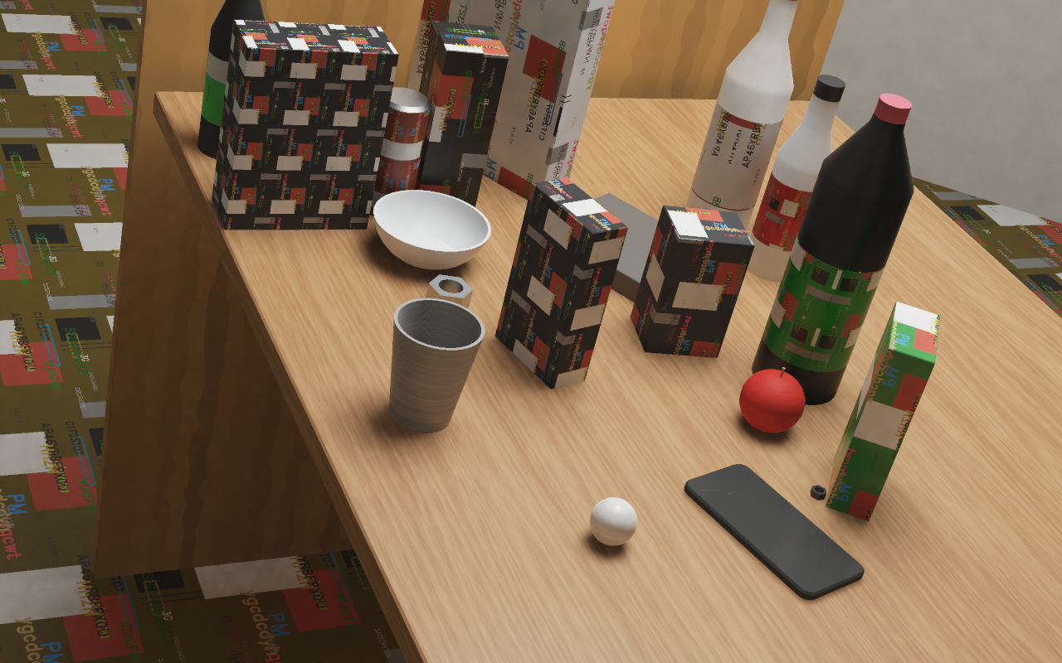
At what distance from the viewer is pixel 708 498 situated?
1426 millimetres

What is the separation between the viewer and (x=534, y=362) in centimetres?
154.2

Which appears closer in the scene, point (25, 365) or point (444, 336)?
point (444, 336)

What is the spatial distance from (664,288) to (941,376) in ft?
1.102

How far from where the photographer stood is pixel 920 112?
13.063ft

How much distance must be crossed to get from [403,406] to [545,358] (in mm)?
170

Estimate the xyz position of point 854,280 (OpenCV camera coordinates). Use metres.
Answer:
(0.302, -0.048, 1.526)

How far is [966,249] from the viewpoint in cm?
197.1

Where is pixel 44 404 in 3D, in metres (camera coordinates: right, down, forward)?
(-0.774, 0.116, 2.598)

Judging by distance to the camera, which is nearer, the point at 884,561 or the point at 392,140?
the point at 884,561

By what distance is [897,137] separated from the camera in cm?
147.7

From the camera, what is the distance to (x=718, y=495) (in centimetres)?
143.3

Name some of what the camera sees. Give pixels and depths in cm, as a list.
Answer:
- bowl (431, 228): 171.5 cm

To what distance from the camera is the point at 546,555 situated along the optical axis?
1.328 m

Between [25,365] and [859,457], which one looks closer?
[859,457]

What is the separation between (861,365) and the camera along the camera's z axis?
169.0cm

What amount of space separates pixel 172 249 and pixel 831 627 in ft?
3.436

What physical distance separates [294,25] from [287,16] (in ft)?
1.061
